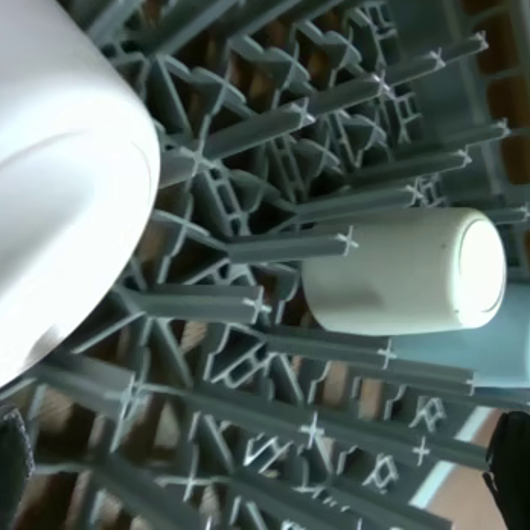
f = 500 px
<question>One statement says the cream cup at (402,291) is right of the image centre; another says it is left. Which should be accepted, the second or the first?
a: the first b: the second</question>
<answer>a</answer>
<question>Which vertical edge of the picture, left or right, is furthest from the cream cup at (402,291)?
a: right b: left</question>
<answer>b</answer>
